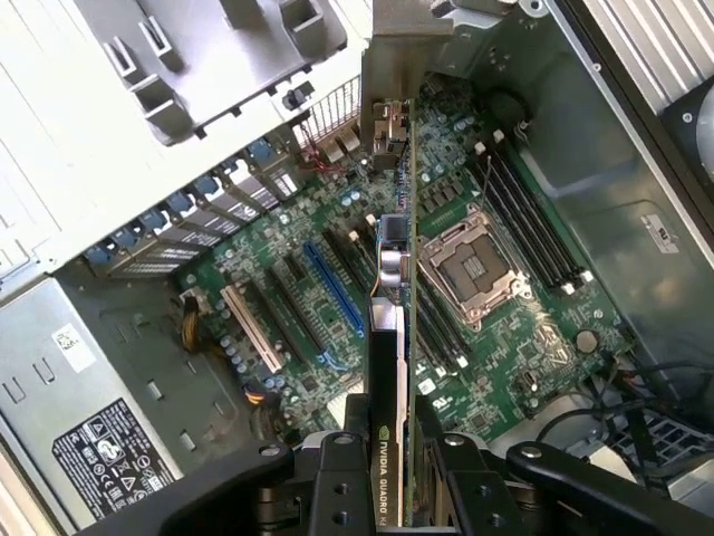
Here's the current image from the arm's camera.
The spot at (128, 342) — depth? 28.2 centimeters
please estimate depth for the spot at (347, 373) 39.8 centimeters
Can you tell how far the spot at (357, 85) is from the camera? 27.6 centimeters
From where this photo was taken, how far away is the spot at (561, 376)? 40.2 centimeters
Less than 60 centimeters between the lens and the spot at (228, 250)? yes
